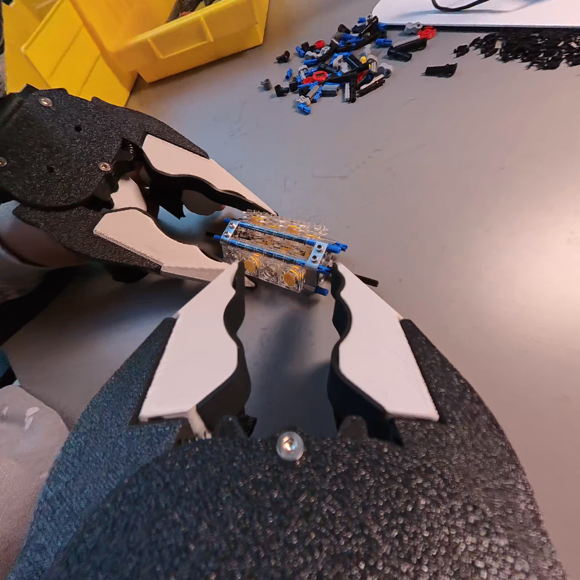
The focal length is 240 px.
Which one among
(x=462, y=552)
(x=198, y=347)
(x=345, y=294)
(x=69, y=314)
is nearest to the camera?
(x=462, y=552)

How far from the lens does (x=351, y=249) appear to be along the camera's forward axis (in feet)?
0.59

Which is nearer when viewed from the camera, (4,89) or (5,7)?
(4,89)

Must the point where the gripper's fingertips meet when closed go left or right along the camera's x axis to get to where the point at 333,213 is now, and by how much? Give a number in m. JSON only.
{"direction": "right", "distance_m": 0.035}

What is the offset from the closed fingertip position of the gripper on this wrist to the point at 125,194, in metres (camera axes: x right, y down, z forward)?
(-0.113, -0.052, 0.015)

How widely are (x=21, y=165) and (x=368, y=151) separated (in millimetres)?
229

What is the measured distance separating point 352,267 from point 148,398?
0.474 ft

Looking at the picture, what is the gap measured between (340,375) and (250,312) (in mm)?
120

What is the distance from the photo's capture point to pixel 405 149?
0.648 ft

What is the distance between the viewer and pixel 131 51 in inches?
12.46

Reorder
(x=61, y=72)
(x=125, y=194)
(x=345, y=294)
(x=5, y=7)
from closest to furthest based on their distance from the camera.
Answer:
(x=345, y=294) < (x=125, y=194) < (x=61, y=72) < (x=5, y=7)

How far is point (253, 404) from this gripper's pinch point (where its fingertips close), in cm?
9.2

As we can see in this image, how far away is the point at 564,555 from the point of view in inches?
3.98

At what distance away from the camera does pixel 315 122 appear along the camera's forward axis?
23.8 centimetres

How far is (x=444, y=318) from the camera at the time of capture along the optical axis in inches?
5.74

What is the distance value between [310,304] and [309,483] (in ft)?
0.42

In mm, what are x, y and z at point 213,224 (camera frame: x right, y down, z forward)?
(-71, -61, 226)

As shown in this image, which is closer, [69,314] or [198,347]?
[198,347]

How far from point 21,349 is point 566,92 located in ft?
1.65

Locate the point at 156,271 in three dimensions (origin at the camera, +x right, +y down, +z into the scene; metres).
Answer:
(-0.085, -0.012, 0.154)

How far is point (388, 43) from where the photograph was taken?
245 mm

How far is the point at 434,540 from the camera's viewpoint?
4.0 centimetres

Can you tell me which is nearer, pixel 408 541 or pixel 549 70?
pixel 408 541

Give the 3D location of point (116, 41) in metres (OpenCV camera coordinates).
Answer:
(-0.232, -0.332, 0.325)

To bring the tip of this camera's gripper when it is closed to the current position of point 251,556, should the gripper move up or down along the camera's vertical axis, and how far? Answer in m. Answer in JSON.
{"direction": "down", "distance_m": 0.056}

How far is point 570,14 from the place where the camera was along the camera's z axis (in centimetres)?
19.5

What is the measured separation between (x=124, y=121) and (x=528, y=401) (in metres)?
0.28
